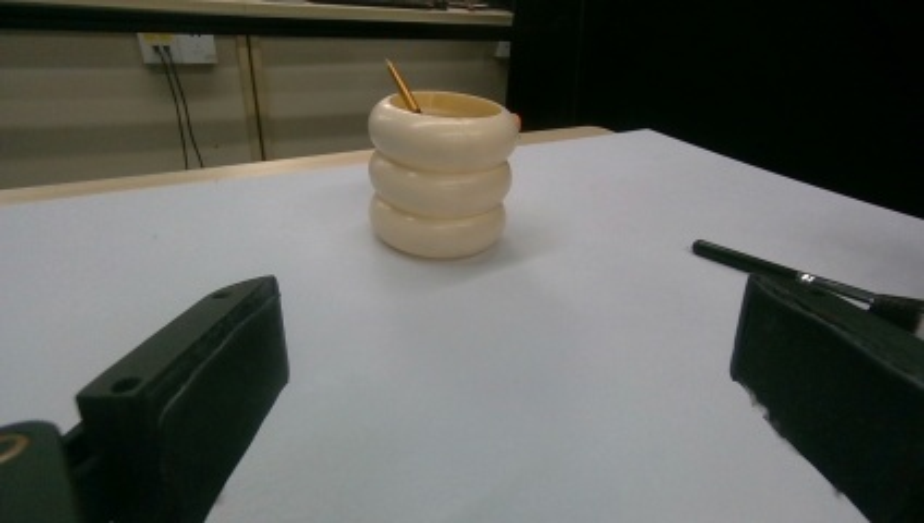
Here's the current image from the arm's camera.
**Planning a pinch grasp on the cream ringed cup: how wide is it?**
around 97 millimeters

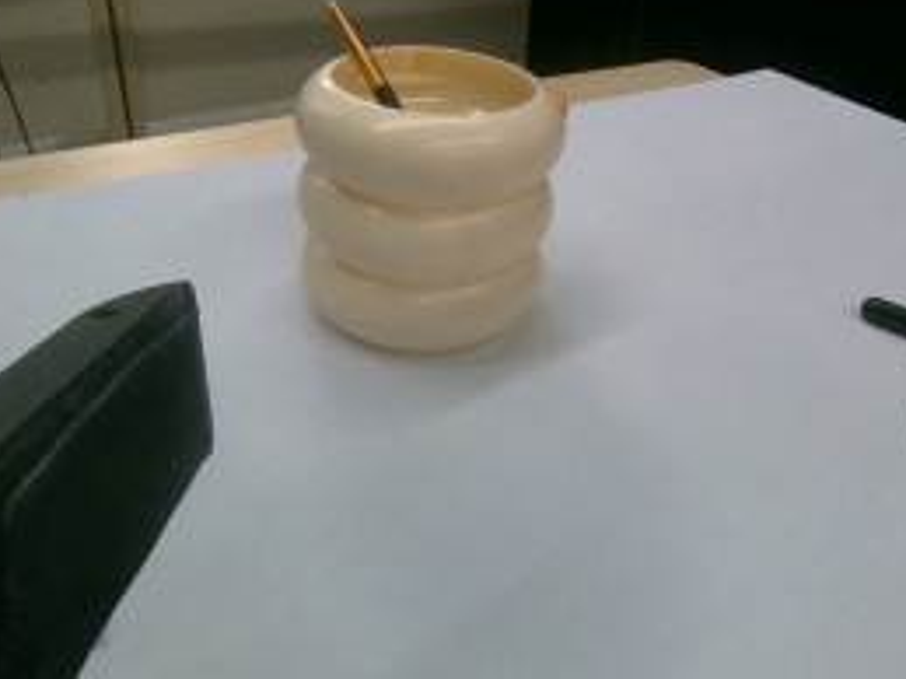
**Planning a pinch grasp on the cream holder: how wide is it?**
around 96 millimeters

